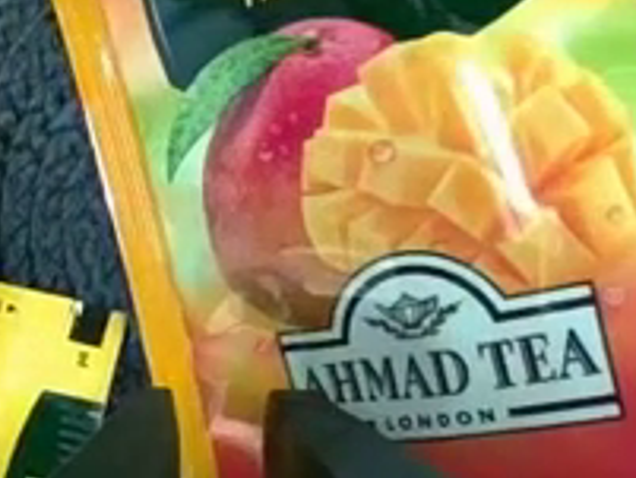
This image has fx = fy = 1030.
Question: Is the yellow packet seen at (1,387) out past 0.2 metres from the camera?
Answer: no

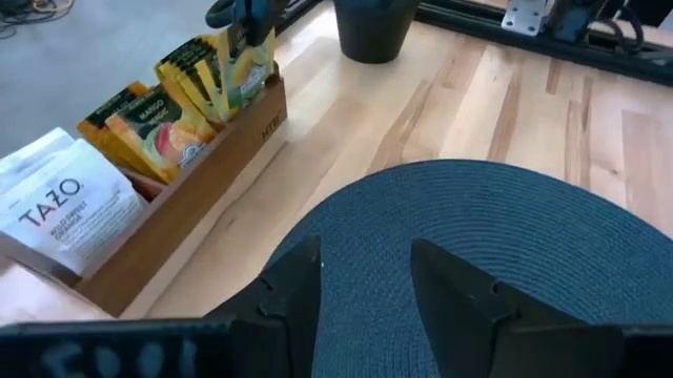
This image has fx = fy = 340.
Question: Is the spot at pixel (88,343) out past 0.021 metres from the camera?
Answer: yes

